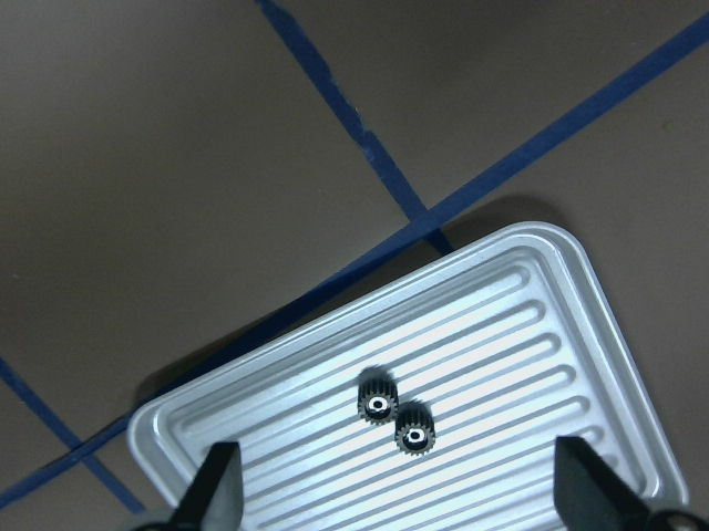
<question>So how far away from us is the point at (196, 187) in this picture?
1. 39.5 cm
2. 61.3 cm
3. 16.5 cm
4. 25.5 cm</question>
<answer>4</answer>
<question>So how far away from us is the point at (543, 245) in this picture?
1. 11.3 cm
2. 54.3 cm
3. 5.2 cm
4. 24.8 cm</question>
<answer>4</answer>
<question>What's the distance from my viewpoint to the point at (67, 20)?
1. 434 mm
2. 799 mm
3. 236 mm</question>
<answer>3</answer>
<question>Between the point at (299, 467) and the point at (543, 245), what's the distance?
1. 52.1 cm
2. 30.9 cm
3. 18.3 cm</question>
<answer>3</answer>
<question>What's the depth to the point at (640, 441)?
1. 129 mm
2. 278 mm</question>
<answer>2</answer>
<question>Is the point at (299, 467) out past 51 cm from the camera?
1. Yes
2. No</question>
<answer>2</answer>
